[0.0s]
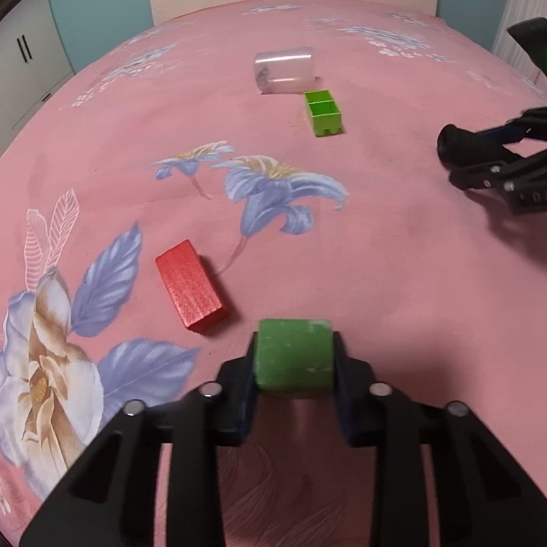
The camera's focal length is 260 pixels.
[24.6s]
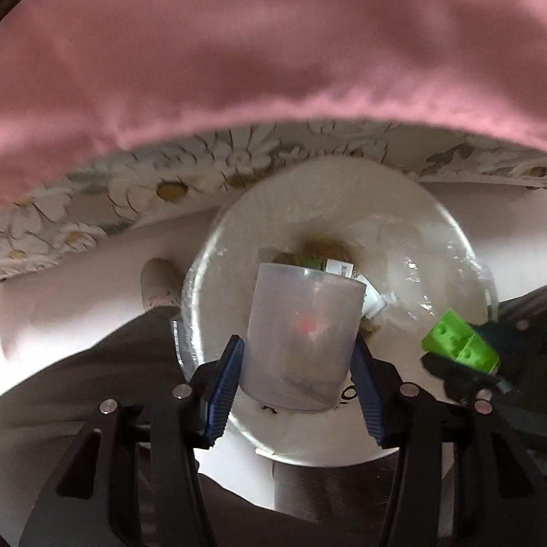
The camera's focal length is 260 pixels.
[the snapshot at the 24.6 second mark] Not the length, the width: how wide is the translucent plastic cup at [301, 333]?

1.7 inches

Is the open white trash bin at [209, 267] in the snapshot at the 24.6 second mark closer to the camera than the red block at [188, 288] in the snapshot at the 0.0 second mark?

no

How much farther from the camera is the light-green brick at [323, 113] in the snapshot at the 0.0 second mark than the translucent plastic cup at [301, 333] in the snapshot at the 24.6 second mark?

2.9 inches

